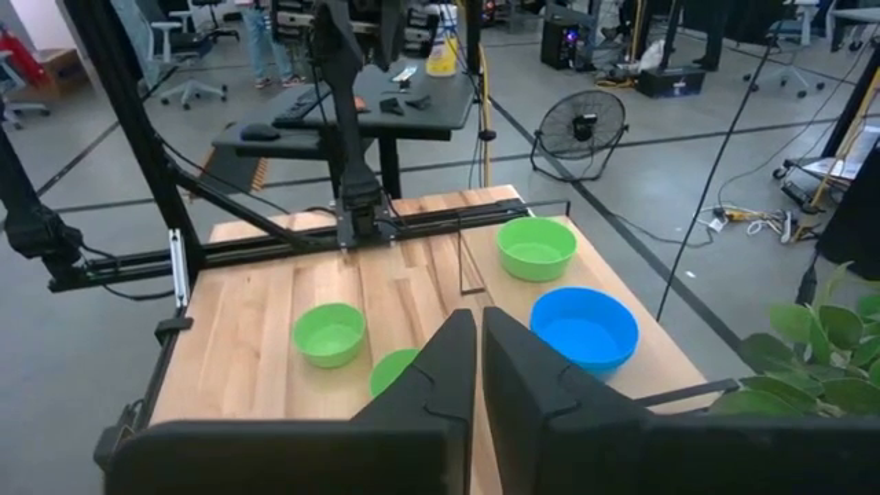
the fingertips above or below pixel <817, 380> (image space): above
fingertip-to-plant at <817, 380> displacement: right by 212 mm, down by 106 mm, forward by 119 mm
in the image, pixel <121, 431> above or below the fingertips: below
